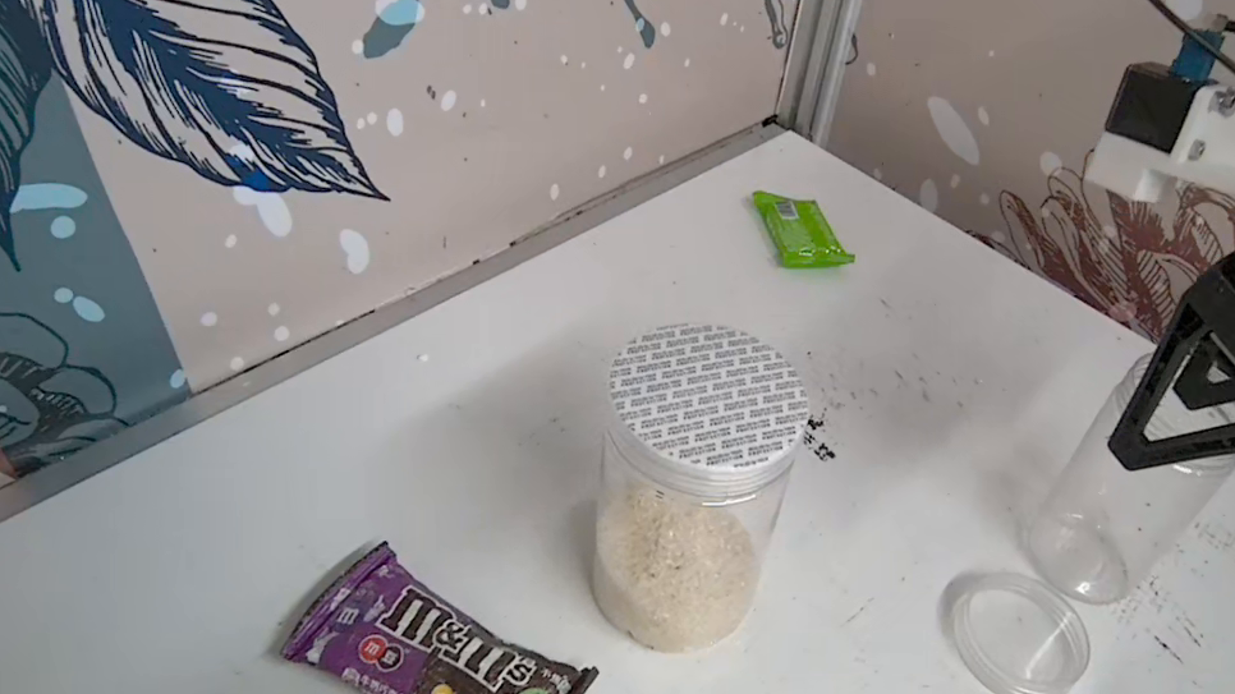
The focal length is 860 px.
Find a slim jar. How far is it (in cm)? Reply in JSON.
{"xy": [705, 435], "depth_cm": 33.4}
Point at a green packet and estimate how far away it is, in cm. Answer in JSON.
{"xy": [798, 226], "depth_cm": 65.2}
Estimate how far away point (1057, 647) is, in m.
0.45
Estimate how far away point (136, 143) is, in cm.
40.7
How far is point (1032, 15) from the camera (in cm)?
65.8
